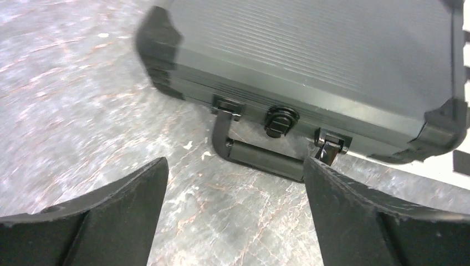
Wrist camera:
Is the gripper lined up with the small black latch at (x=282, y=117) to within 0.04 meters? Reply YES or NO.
NO
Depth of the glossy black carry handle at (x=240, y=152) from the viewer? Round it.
0.27 meters
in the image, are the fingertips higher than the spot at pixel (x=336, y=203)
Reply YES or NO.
YES
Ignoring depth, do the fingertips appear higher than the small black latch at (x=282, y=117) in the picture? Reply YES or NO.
NO
